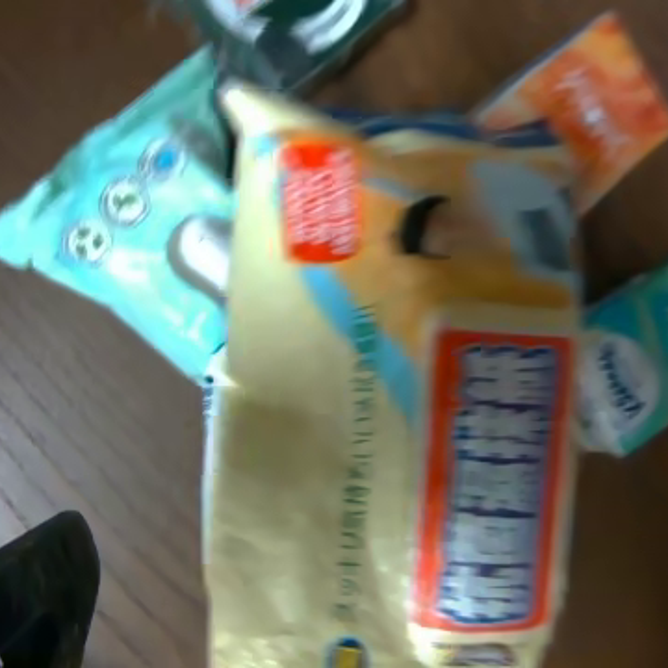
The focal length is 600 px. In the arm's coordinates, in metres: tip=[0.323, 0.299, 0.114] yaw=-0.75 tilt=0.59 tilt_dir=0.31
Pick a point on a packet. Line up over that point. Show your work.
Packet: pixel (411, 353)
Spot straight below the gripper: (313, 488)
Offset right in the image ≈ 0.021 m
Offset up in the image ≈ 0.033 m
Image right, in the arm's axes = (cos(yaw), sin(yaw)) = (cos(-0.75), sin(-0.75)) = (0.732, -0.682)
Image up, in the arm's axes = (-sin(yaw), cos(yaw)) = (0.682, 0.732)
Move = offset right * image right + offset up * image up = 0.021 * (0.732, -0.682) + 0.033 * (0.682, 0.732) = (0.038, 0.010) m
Target = tip + move = (0.323, 0.299) + (0.038, 0.010) = (0.361, 0.309) m
Length of the move = sqrt(0.038^2 + 0.010^2) = 0.039 m
Lined up to begin with (within 0.02 m)? 0.039 >= 0.02, so no
